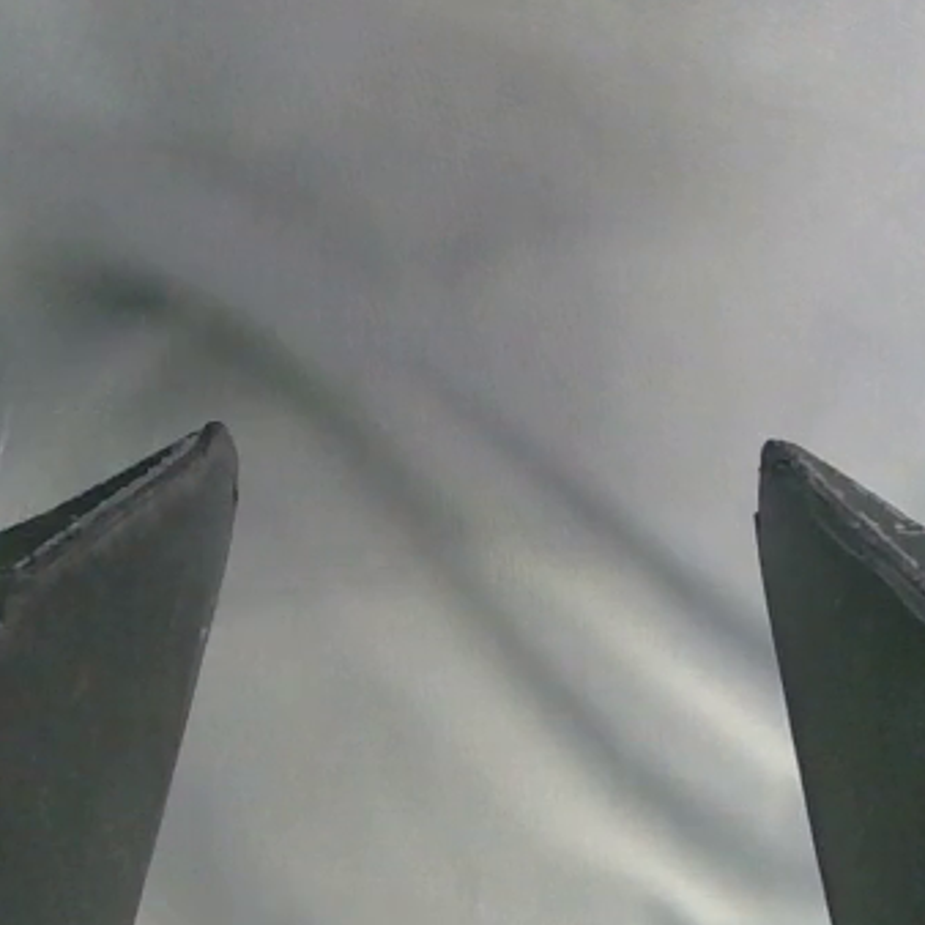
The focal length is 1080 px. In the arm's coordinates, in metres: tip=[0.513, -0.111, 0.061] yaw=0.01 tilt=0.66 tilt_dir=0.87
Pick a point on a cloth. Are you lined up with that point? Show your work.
Cloth: pixel (567, 77)
Spot straight below the gripper: (382, 338)
Gap right in the picture ≈ 0.034 m
Gap up in the picture ≈ 0.043 m
Picture right, in the arm's axes = (cos(yaw), sin(yaw)) = (cos(0.01), sin(0.01)) = (1.000, 0.010)
Picture up, in the arm's axes = (-sin(yaw), cos(yaw)) = (-0.010, 1.000)
Move = gap right · picture right + gap up · picture up = 0.034 · (1.000, 0.010) + 0.043 · (-0.010, 1.000) = (0.034, 0.043) m
Target = tip + move = (0.513, -0.111) + (0.034, 0.043) = (0.547, -0.068) m
Length of the move = √(0.034² + 0.043²) = 0.055 m
Lined up (within 0.02 m)? 0.055 ≥ 0.02, so no
